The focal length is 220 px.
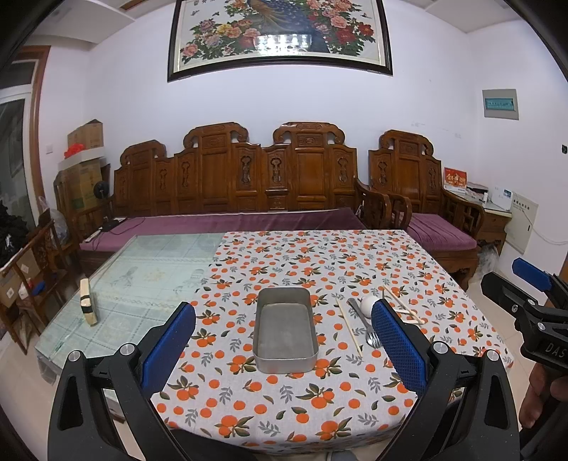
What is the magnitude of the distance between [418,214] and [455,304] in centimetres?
119.7

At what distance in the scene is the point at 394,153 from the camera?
4.723 feet

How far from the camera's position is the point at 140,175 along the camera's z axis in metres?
1.519

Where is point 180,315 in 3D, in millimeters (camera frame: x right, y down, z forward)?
(-52, 37, 97)

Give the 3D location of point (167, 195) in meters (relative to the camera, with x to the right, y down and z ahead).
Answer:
(-0.939, -0.372, 1.554)

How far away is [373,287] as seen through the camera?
1.936ft

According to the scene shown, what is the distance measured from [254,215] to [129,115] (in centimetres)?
154.0

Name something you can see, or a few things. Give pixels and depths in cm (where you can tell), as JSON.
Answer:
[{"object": "orange-print tablecloth", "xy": [284, 393], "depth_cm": 32.2}, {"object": "small wooden block", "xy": [86, 301]}, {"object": "metal fork", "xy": [370, 333]}, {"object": "empty rectangular metal tin", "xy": [285, 333], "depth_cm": 45.3}]

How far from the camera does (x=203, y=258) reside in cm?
76.0

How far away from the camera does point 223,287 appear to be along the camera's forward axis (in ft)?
2.001

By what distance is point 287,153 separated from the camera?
148.4 cm

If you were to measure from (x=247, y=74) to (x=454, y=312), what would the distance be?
1828 mm

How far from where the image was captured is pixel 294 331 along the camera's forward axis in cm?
45.9

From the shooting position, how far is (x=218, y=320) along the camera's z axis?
19.32 inches

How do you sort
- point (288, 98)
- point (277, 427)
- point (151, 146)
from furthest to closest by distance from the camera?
point (151, 146)
point (288, 98)
point (277, 427)

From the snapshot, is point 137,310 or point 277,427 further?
point 137,310

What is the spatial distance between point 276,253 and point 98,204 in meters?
1.675
